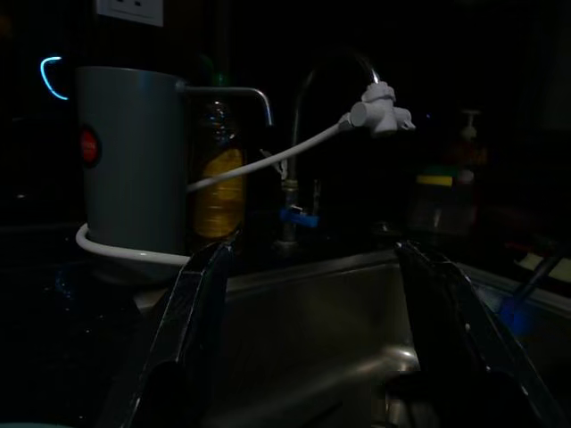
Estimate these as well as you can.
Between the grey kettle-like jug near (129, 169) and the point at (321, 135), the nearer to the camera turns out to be the grey kettle-like jug near (129, 169).
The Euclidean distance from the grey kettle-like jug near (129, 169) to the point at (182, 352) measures 367 mm.
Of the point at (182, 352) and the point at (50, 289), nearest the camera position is the point at (182, 352).
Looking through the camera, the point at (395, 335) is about 649 mm away.
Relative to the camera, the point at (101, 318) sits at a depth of 349 mm.
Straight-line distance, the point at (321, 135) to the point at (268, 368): 339 mm.
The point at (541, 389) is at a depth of 61 mm.
